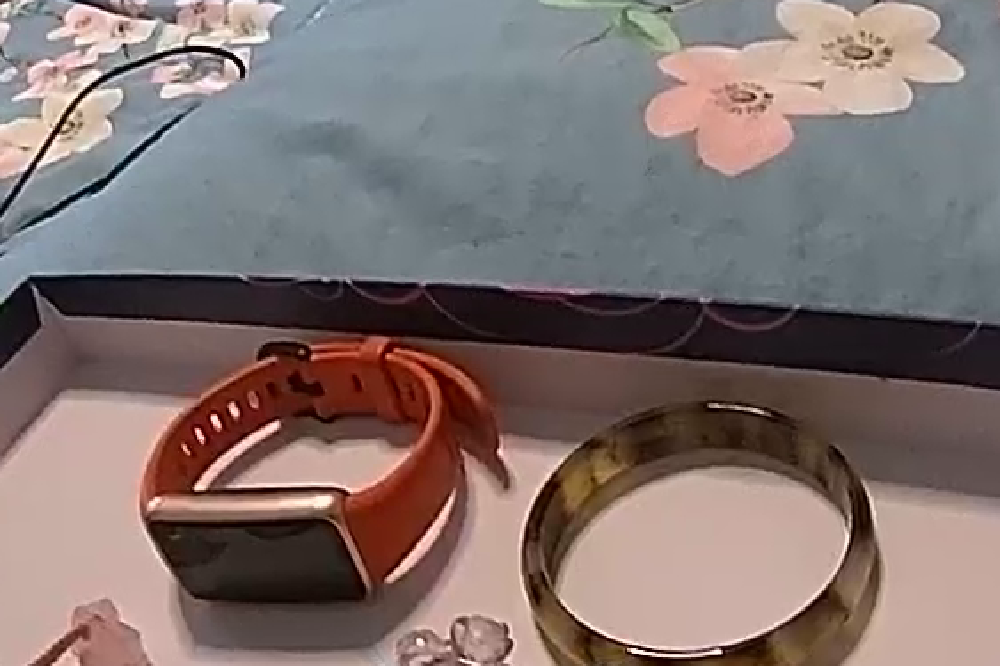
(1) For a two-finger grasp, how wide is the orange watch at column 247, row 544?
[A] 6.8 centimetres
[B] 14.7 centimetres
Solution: [A]
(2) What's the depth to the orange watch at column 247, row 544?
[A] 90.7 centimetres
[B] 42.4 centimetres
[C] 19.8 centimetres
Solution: [C]
